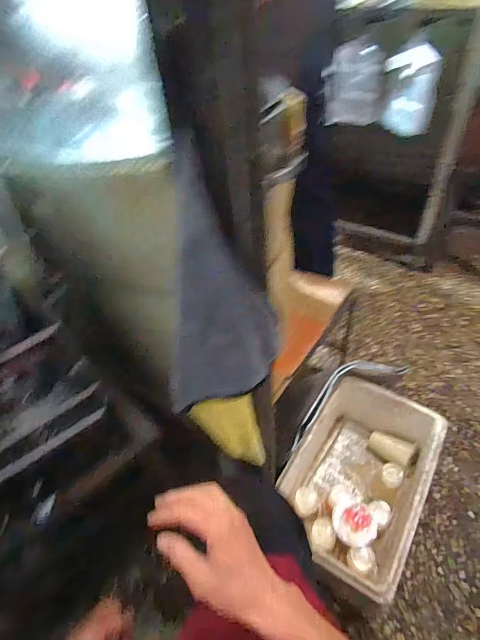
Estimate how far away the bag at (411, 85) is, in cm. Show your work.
Opposite edges: (421, 33), (401, 137)
True size ≈ 36.0 cm
Apparent size = √((421 - 401)² + (137 - 33)²) = 106 px
Focal length ≈ 360 px
Distance = focal length · true size / apparent size = 360 · 36.0 / 106 = 122.3 cm
